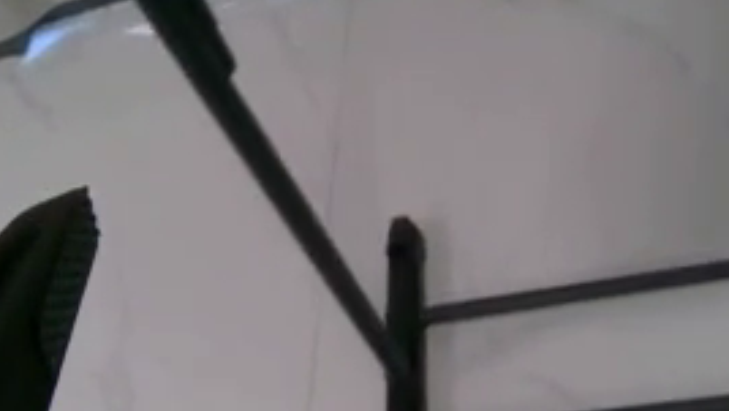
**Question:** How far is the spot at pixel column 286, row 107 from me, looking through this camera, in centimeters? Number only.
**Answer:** 124.3

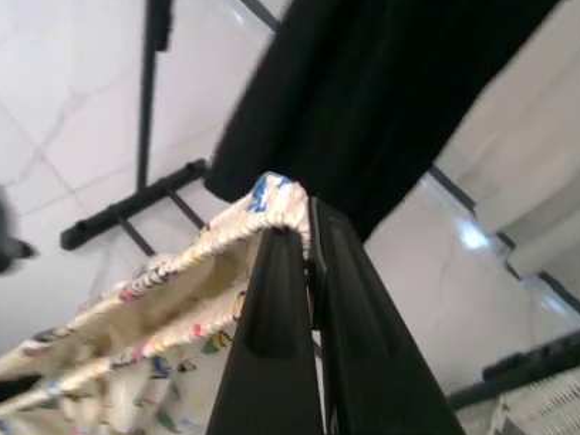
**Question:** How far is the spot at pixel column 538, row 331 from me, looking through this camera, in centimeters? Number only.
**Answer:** 125.5

